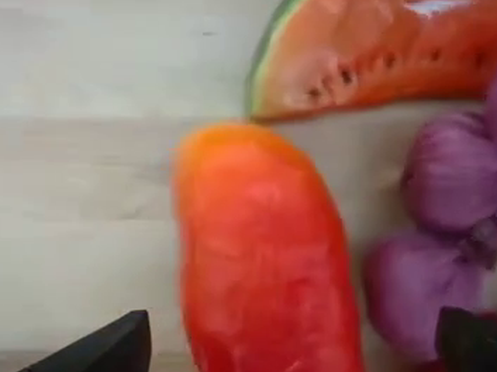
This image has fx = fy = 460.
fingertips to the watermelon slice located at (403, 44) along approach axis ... 10.3 centimeters.
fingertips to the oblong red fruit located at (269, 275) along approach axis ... 4.4 centimeters.
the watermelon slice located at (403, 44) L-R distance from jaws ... Right: 5.0 centimeters.
